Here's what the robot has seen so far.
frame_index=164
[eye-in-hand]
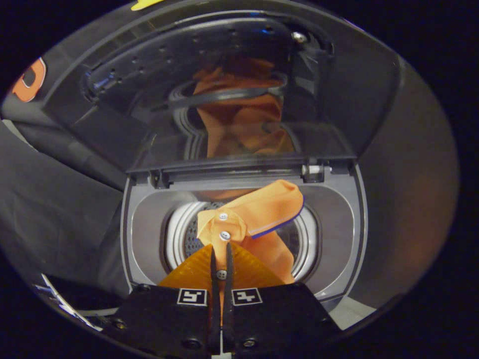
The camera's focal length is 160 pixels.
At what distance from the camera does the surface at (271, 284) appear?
3.1 inches or so.
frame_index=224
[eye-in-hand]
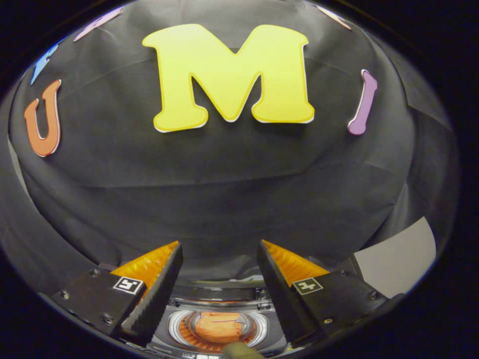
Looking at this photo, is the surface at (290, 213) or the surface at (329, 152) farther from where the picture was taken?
I think the surface at (290, 213).
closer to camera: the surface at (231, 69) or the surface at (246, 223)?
It's the surface at (231, 69).
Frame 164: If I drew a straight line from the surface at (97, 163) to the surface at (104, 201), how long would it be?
I'd say 14.0 inches.
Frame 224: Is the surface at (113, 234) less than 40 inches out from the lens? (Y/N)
Y
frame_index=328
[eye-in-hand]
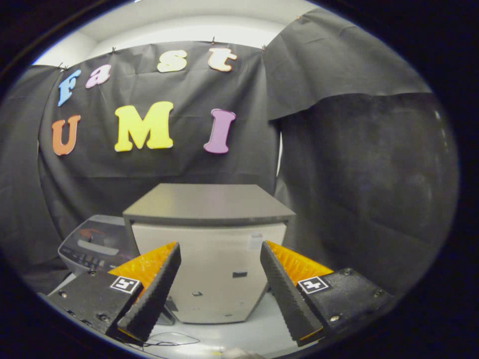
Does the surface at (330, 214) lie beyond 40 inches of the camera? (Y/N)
N
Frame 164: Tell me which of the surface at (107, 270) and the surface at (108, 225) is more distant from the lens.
That's the surface at (108, 225).
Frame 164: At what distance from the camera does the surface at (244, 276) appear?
The surface at (244, 276) sits about 3.4 inches away.
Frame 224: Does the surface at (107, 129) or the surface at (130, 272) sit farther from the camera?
It would be the surface at (107, 129).
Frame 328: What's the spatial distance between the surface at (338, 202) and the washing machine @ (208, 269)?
About 24.0 inches.
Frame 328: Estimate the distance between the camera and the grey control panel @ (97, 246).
Estimated at 17.7 inches.
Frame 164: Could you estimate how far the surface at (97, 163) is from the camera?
24.4 inches.
